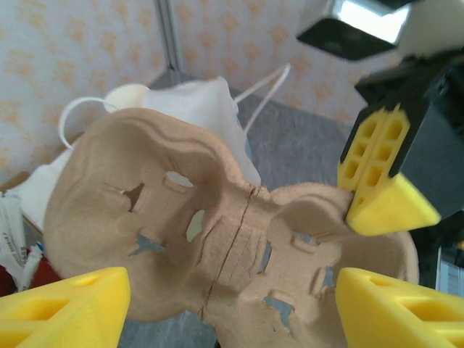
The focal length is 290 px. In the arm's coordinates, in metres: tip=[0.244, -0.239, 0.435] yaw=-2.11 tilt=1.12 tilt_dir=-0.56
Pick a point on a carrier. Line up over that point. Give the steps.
Carrier: pixel (217, 217)
Spot straight below the gripper: (230, 321)
Gap right in the image ~ -0.006 m
Gap up in the image ~ 0.043 m
Image right, in the arm's axes = (cos(yaw), sin(yaw)) = (cos(-2.11), sin(-2.11)) = (-0.513, -0.858)
Image up, in the arm's axes = (-sin(yaw), cos(yaw)) = (0.858, -0.513)
Move = gap right * image right + gap up * image up = -0.006 * (-0.513, -0.858) + 0.043 * (0.858, -0.513) = (0.040, -0.017) m
Target = tip + move = (0.244, -0.239) + (0.040, -0.017) = (0.284, -0.256) m
Distance to move = sqrt(0.040**2 + (-0.017)**2) = 0.043 m
Lined up already (within 0.02 m)? 0.043 >= 0.02, so no
